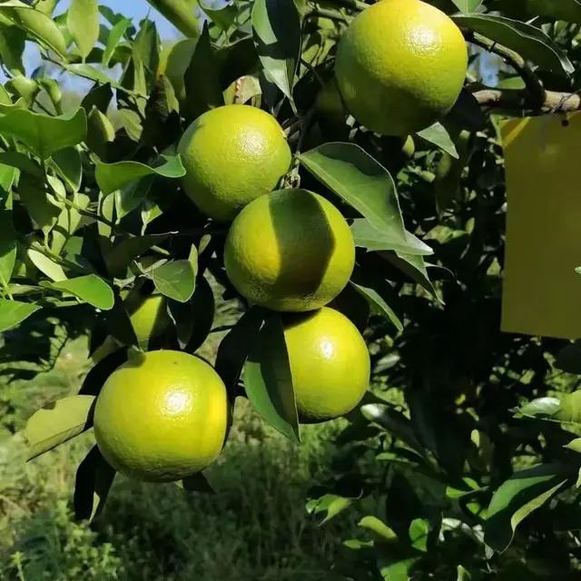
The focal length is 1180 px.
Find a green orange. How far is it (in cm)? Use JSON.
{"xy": [162, 417], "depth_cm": 64.5}
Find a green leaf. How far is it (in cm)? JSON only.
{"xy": [272, 380], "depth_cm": 64.2}
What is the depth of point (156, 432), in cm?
64.3
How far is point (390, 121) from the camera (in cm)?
63.1
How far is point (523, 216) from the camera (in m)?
0.863
